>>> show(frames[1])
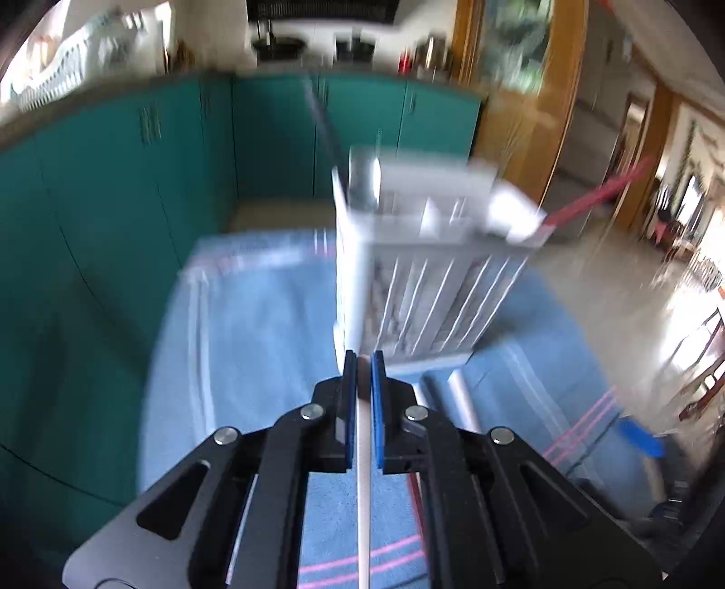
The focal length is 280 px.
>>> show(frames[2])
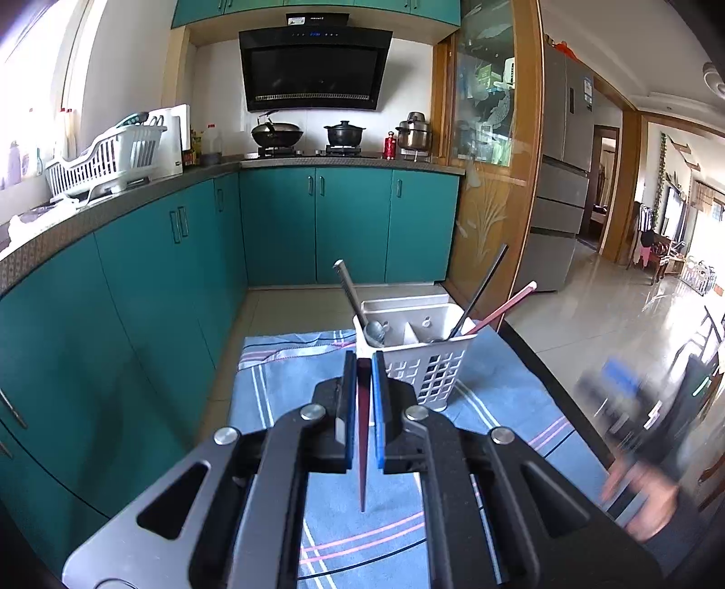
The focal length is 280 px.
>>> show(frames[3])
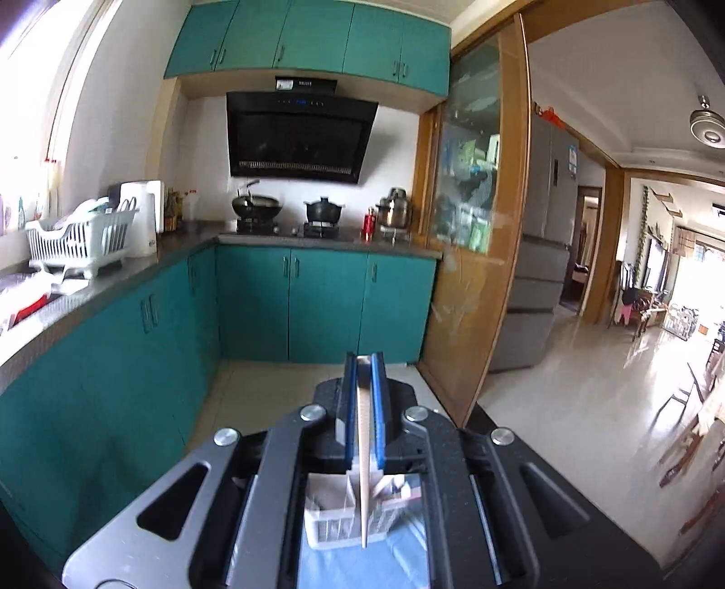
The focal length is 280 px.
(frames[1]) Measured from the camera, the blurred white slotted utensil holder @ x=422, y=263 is 6.0 inches away.
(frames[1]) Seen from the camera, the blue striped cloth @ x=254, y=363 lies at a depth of 9.3 inches.
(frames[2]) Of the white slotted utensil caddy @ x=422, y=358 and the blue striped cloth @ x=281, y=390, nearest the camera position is the white slotted utensil caddy.
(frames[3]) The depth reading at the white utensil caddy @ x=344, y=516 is 10.3 inches.
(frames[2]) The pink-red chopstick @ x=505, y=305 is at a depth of 11.0 inches.
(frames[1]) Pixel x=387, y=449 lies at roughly 2.7 inches from the camera.
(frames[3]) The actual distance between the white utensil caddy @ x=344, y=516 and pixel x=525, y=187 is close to 46.8 inches.
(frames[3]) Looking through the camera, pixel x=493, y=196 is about 45.3 inches away.
